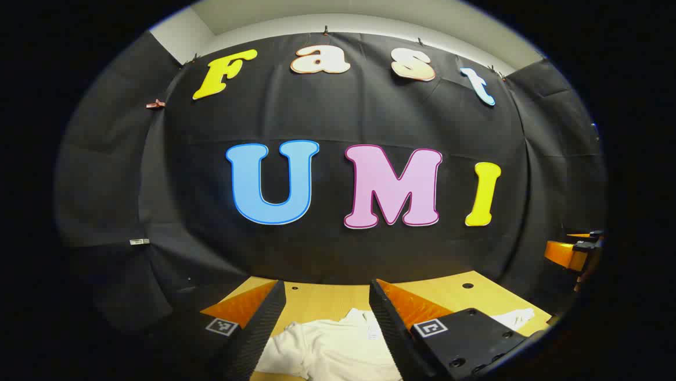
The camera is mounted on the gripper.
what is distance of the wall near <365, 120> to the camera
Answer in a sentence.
I'd estimate 622 mm.
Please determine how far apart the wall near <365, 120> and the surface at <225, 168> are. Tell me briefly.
Roughly 553 mm in a straight line.
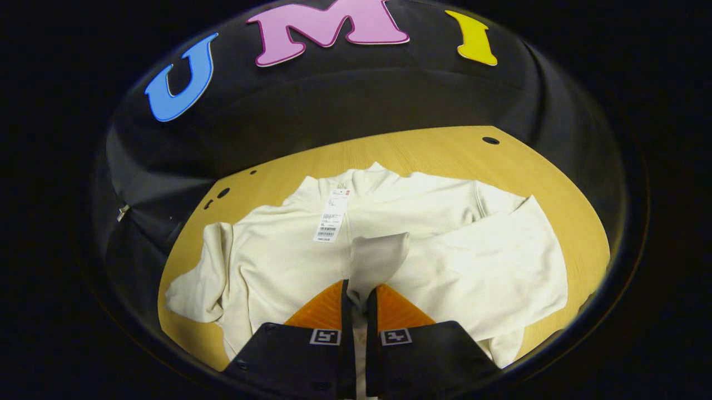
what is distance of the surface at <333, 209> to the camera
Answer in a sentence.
I'd estimate 303 mm.
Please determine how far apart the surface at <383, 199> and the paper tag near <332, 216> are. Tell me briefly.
Roughly 91 mm in a straight line.
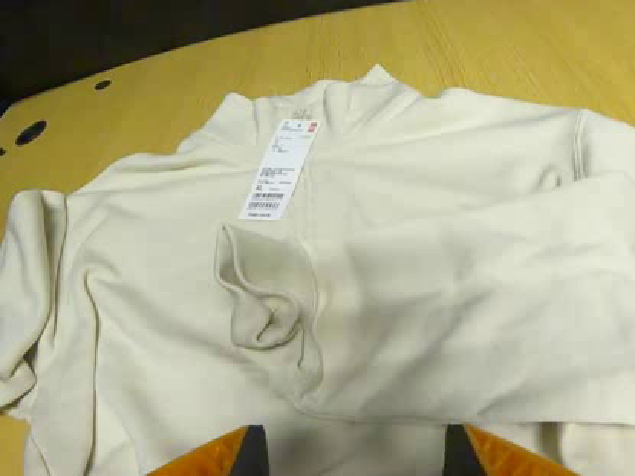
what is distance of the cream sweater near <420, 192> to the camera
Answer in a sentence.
I'd estimate 352 mm.
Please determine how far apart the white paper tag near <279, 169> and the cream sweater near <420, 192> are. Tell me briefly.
Roughly 125 mm in a straight line.
